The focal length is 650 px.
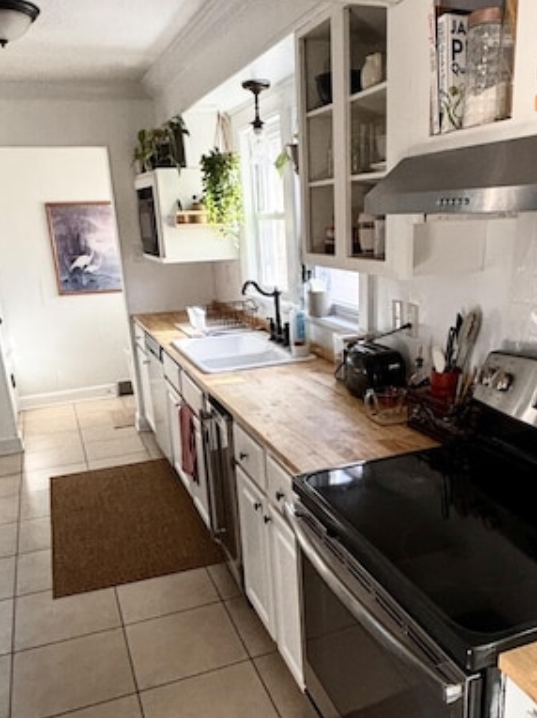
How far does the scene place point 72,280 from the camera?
5939mm

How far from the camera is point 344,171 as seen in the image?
217cm

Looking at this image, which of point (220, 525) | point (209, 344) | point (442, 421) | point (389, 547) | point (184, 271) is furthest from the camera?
point (184, 271)

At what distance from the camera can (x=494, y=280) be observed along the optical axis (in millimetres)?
1917

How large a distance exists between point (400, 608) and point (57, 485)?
3.42 metres

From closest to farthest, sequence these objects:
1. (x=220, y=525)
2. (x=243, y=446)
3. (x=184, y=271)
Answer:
(x=243, y=446) → (x=220, y=525) → (x=184, y=271)

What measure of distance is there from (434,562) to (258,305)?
2935 millimetres

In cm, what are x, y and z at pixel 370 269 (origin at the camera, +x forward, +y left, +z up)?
(206, -33, 27)

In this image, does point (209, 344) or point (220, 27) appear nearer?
point (220, 27)

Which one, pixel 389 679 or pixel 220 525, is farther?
pixel 220 525

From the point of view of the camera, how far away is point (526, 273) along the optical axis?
178 centimetres

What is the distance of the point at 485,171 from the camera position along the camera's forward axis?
1.29 m

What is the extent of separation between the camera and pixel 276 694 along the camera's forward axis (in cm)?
217

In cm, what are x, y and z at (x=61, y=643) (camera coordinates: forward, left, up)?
(256, 82, -115)

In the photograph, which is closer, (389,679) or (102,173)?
(389,679)

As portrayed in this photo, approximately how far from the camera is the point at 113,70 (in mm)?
4325

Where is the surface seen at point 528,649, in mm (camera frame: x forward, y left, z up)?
(998, -427, -477)

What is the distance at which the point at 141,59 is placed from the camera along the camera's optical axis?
4.06m

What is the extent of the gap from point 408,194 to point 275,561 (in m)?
1.23

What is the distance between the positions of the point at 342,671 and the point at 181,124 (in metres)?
3.44

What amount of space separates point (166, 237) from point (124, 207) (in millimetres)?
847

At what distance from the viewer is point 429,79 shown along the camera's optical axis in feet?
5.41

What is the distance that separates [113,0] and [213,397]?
171cm
